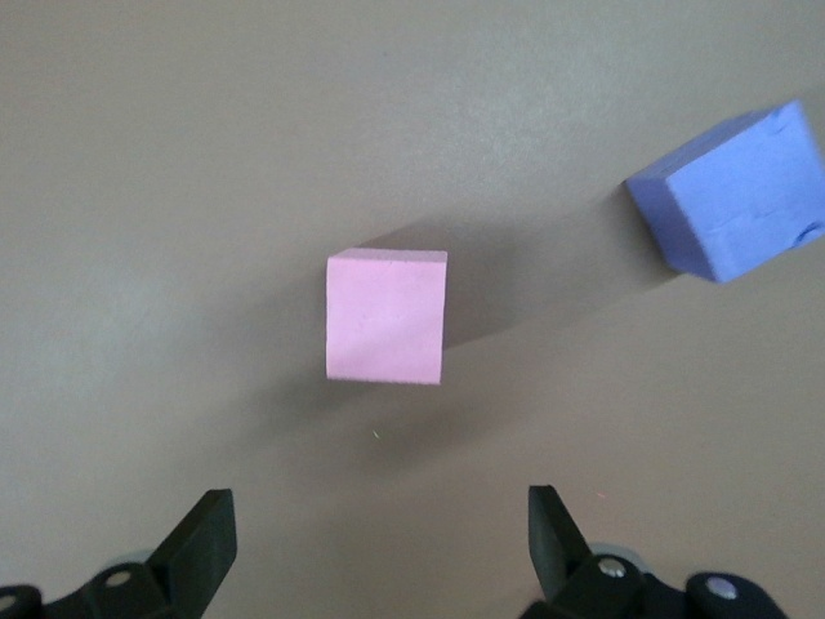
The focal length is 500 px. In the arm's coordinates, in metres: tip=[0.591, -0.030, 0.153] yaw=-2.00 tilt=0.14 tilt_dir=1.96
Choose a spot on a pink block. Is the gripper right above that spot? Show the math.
Pink block: at (384, 293)
Where the gripper would land: (417, 354)
Error right in the image ≈ -0.012 m
Error up in the image ≈ 0.050 m
Image right, in the arm's axes = (cos(yaw), sin(yaw)) = (cos(-2.00), sin(-2.00)) = (-0.416, -0.909)
Image up, in the arm's axes = (-sin(yaw), cos(yaw)) = (0.909, -0.416)
Move = error right × image right + error up × image up = -0.012 × (-0.416, -0.909) + 0.050 × (0.909, -0.416) = (0.050, -0.010) m
Goal = tip + move = (0.591, -0.030) + (0.050, -0.010) = (0.641, -0.040) m
Distance to move = √(0.050² + (-0.010)²) = 0.051 m
Lined up (within 0.02 m)? 0.051 ≥ 0.02, so no
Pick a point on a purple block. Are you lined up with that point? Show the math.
Purple block: at (735, 199)
Where the gripper would land: (417, 354)
Error right in the image ≈ 0.150 m
Error up in the image ≈ 0.093 m
Image right, in the arm's axes = (cos(yaw), sin(yaw)) = (cos(-2.00), sin(-2.00)) = (-0.416, -0.909)
Image up, in the arm's axes = (-sin(yaw), cos(yaw)) = (0.909, -0.416)
Move = error right × image right + error up × image up = 0.150 × (-0.416, -0.909) + 0.093 × (0.909, -0.416) = (0.022, -0.175) m
Goal = tip + move = (0.591, -0.030) + (0.022, -0.175) = (0.613, -0.205) m
Distance to move = √(0.022² + (-0.175)²) = 0.176 m
Lined up (within 0.02 m)? 0.176 ≥ 0.02, so no
